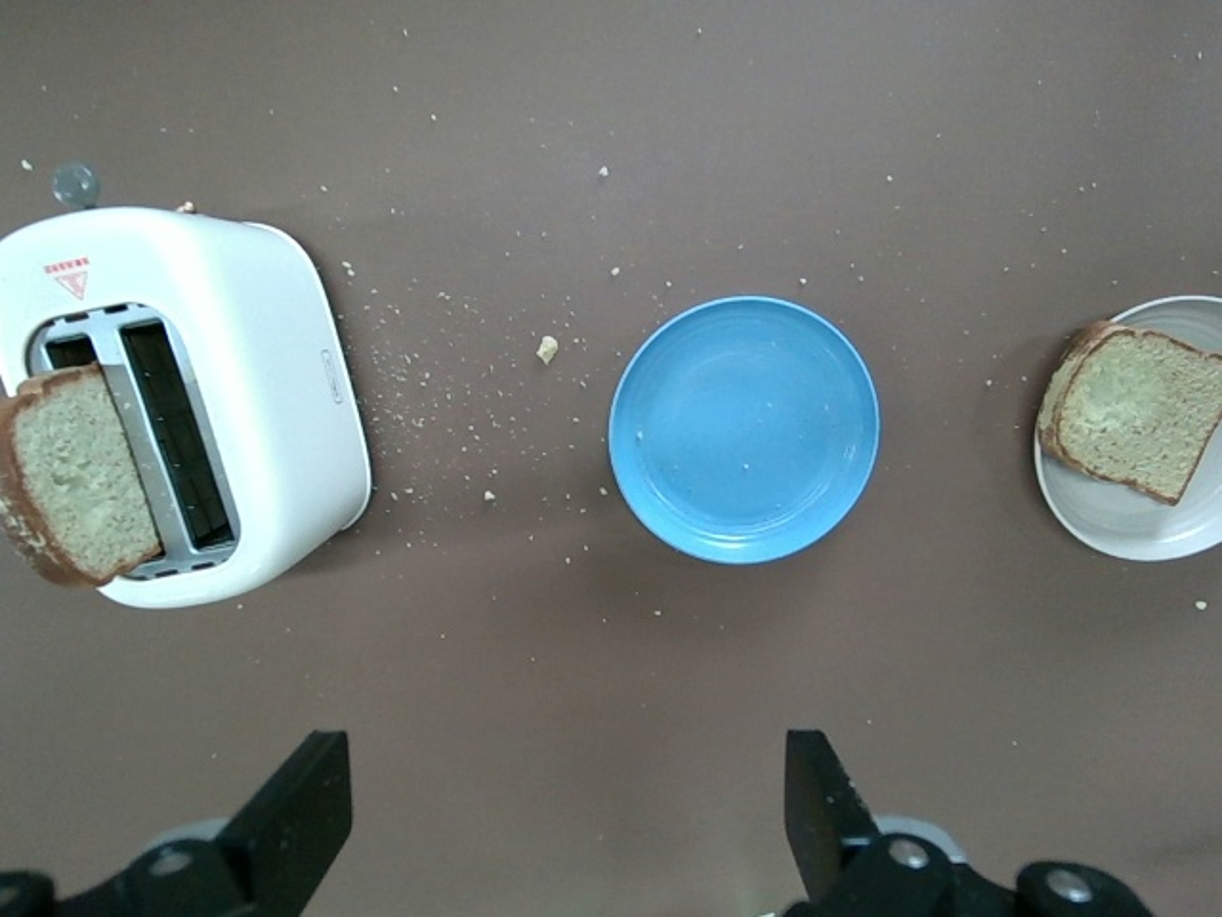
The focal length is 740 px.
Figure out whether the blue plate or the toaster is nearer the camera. the toaster
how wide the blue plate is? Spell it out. twenty centimetres
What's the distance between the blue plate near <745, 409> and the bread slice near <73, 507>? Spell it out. forty-two centimetres
